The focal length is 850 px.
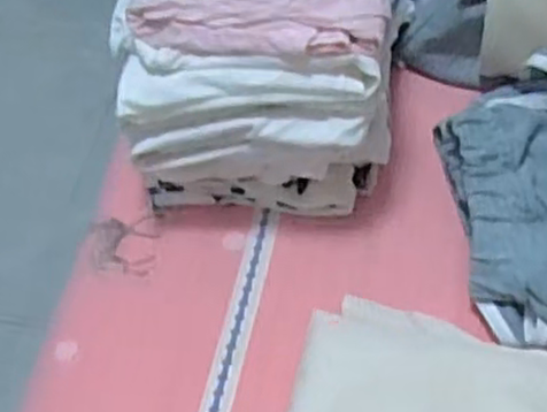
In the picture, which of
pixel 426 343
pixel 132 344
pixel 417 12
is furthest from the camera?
pixel 417 12

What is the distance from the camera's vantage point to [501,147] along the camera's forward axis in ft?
2.204

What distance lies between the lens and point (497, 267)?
0.610m

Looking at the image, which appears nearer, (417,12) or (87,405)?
(87,405)

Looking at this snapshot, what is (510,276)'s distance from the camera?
1.979ft

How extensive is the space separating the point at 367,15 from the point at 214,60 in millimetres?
114

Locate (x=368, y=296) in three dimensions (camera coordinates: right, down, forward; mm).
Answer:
(74, 70, 662)

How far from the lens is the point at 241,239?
2.284ft

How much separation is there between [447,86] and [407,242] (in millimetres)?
169

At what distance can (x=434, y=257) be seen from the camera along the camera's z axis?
66.9 cm

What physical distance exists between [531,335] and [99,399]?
317 mm

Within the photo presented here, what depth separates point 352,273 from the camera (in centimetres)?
67.2

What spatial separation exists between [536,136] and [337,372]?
0.859 feet

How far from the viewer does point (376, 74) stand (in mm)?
600

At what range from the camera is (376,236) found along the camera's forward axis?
2.259ft

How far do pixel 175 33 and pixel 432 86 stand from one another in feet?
0.857

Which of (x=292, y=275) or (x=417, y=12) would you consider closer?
(x=292, y=275)

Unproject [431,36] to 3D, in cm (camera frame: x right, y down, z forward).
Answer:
(14.2, -15.2, 75.3)

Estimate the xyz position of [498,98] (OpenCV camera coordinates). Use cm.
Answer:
(19.0, -9.1, 70.8)

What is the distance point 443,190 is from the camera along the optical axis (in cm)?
70.3

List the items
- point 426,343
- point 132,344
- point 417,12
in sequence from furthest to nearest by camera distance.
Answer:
point 417,12
point 132,344
point 426,343

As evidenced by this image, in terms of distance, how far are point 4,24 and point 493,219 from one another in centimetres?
166.3
